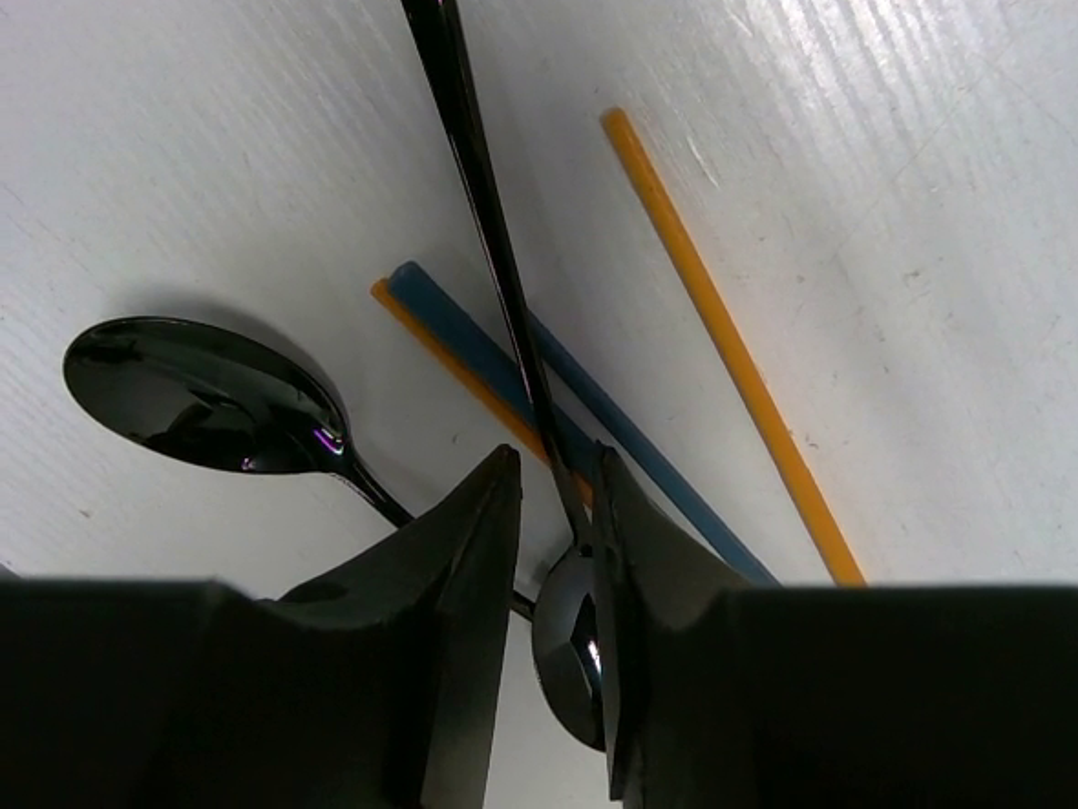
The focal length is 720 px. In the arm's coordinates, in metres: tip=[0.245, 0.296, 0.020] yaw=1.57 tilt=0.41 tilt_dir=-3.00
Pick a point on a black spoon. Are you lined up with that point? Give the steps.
Black spoon: pixel (192, 389)
Where the gripper would land: (557, 449)
Offset right in the picture ~ -0.069 m
Offset up in the picture ~ 0.019 m
Picture right, in the arm's axes = (cos(yaw), sin(yaw)) = (cos(1.57), sin(1.57)) = (0.001, 1.000)
Picture up, in the arm's axes = (-sin(yaw), cos(yaw)) = (-1.000, 0.001)
Move = offset right * picture right + offset up * picture up = -0.069 * (0.001, 1.000) + 0.019 * (-1.000, 0.001) = (-0.019, -0.069) m
Target = tip + move = (0.245, 0.296) + (-0.019, -0.069) = (0.226, 0.227) m
Distance to move = sqrt((-0.019)**2 + (-0.069)**2) = 0.072 m
Lined up (within 0.02 m)? 0.072 >= 0.02, so no
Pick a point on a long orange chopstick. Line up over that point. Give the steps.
Long orange chopstick: pixel (810, 503)
Where the gripper would land: (557, 449)
Offset right in the picture ~ 0.056 m
Offset up in the picture ~ -0.014 m
Picture right, in the arm's axes = (cos(yaw), sin(yaw)) = (cos(1.57), sin(1.57)) = (0.001, 1.000)
Picture up, in the arm's axes = (-sin(yaw), cos(yaw)) = (-1.000, 0.001)
Move = offset right * picture right + offset up * picture up = 0.056 * (0.001, 1.000) + (-0.014) * (-1.000, 0.001) = (0.014, 0.056) m
Target = tip + move = (0.245, 0.296) + (0.014, 0.056) = (0.259, 0.352) m
Distance to move = sqrt(0.014**2 + 0.056**2) = 0.058 m
Lined up before moving (within 0.02 m)? 0.058 >= 0.02, so no
